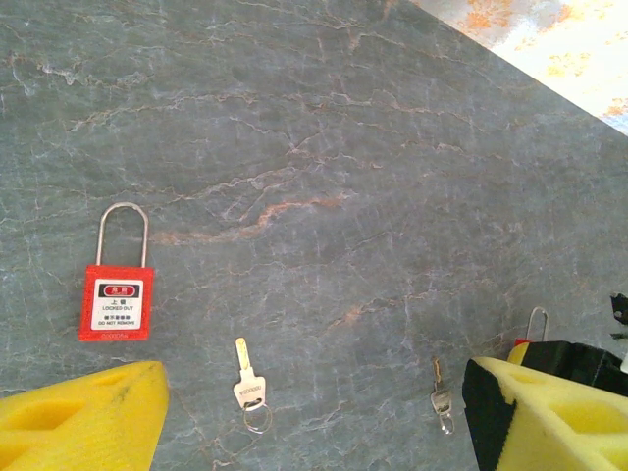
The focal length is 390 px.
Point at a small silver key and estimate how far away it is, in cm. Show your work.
Pixel: (442, 396)
Endpoints: (437, 358), (444, 433)
Size in pixels = sqrt((444 - 437)^2 + (433 - 358)^2) = 75 px
Physical size ≈ 7.0 cm
Distance = focal length * physical size / size in pixels = 390 * 7.0 / 75 = 36.4 cm
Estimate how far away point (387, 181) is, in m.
0.371
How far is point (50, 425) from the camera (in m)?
0.075
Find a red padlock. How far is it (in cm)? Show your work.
Pixel: (119, 291)
Endpoints: (113, 339), (124, 202)
Size in pixels = sqrt((124 - 113)^2 + (339 - 202)^2) = 137 px
Physical size ≈ 8.8 cm
Distance = focal length * physical size / size in pixels = 390 * 8.8 / 137 = 25.1 cm
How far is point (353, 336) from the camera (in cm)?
33.2
